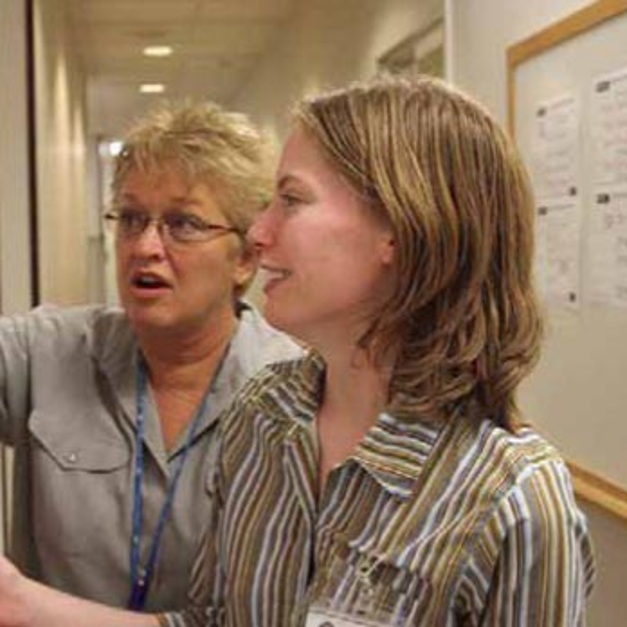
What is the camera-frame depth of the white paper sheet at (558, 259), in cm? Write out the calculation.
Opposite edges: (559, 200), (557, 304)
Real size parallel to the image plane ≈ 26.7 cm
Apparent size = √((559 − 557)² + (304 − 200)²) = 104 px
Focal length ≈ 1050 px
Depth = focal length × real size ÷ apparent size = 1050 × 26.7 ÷ 104 = 269.6 cm
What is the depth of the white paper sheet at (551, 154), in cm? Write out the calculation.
Opposite edges: (554, 98), (554, 198)
Real size parallel to the image plane ≈ 25.6 cm
Apparent size = 198 − 98 = 100 px
Depth = focal length × real size ÷ apparent size = 1050 × 25.6 ÷ 100 = 268.8 cm
